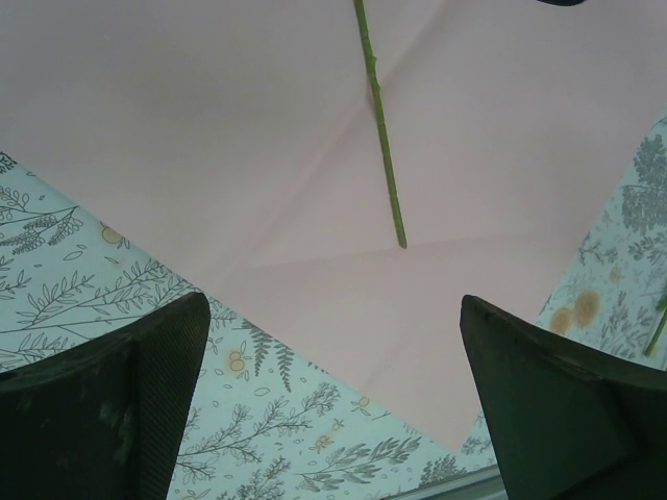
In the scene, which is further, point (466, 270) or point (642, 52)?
point (642, 52)

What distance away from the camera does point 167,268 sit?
9.29 inches

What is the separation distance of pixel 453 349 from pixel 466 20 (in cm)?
25.9

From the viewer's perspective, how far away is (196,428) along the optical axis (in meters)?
0.257

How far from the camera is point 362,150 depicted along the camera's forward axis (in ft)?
0.918

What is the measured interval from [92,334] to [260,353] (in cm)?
9.9

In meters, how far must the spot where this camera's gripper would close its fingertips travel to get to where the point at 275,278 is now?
0.122

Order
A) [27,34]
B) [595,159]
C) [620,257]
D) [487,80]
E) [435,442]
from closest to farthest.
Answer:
[27,34]
[487,80]
[435,442]
[595,159]
[620,257]

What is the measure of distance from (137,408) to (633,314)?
0.532 metres

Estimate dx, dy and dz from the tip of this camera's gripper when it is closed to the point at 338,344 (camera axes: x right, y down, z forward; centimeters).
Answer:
(0.5, 4.8, 14.4)

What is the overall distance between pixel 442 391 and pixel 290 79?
271 mm

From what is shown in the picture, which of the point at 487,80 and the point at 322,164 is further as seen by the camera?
the point at 487,80

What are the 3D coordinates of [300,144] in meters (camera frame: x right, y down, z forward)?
(-0.018, -0.068, 0.261)

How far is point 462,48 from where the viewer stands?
0.998ft

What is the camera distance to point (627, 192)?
0.421 m

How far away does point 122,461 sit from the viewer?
91mm

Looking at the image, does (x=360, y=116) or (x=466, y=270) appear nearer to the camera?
(x=360, y=116)

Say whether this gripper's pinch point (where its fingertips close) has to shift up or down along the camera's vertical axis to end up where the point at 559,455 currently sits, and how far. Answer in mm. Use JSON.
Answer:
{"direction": "down", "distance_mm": 24}

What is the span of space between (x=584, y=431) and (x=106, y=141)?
235mm

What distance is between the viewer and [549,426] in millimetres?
87

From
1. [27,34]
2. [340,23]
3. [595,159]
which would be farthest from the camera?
[595,159]

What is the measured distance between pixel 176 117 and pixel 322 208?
4.10 inches

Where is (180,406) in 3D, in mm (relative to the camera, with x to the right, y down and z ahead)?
(-45, 48, 124)

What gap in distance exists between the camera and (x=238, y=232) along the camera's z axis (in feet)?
0.824

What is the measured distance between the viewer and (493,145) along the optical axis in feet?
1.086

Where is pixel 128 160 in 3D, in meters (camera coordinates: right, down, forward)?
(-0.109, -0.049, 0.220)

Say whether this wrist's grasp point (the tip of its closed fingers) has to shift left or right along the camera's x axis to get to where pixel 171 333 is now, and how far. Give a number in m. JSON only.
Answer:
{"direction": "left", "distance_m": 0.047}
